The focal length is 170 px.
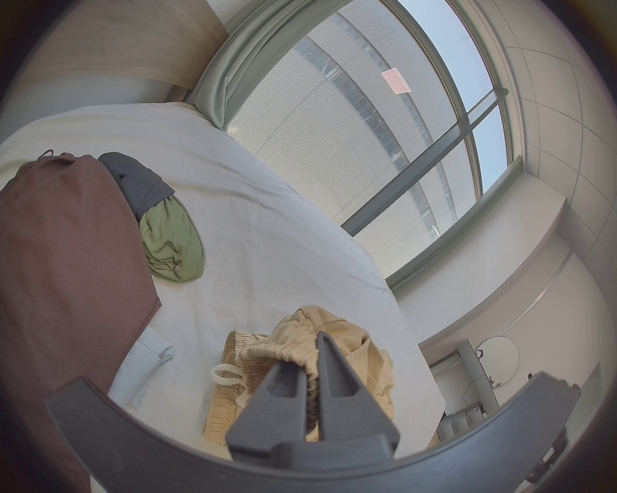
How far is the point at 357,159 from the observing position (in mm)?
1205

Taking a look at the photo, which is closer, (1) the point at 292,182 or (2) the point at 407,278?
(1) the point at 292,182

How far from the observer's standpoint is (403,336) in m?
0.758

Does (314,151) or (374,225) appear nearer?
(314,151)

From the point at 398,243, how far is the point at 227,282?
1856 millimetres

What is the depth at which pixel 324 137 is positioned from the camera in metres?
1.055

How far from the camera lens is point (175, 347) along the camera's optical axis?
0.472 feet

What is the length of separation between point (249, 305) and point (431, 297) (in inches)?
82.15

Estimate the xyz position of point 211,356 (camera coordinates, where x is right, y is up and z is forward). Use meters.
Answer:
(-0.123, -0.140, 0.169)

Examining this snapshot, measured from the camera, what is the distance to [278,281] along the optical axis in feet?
1.199

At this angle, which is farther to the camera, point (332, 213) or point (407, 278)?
point (407, 278)

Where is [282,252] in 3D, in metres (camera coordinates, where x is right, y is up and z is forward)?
(-0.071, -0.016, 0.457)

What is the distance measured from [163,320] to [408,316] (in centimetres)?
218.4

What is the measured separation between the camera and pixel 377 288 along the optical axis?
97.2 cm

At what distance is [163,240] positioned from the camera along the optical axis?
18.7 centimetres

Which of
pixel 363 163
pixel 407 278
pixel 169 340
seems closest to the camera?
pixel 169 340

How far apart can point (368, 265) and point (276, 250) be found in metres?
0.967

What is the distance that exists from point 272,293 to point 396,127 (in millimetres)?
1506

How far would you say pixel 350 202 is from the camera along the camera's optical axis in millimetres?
1449

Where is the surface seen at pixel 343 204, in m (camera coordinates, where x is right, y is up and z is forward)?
(0.308, 0.380, 1.450)

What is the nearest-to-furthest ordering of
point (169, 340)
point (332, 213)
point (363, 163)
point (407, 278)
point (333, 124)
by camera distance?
point (169, 340) < point (333, 124) < point (363, 163) < point (332, 213) < point (407, 278)

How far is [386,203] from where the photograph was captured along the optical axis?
4.406 feet

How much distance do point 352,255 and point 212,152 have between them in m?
0.914
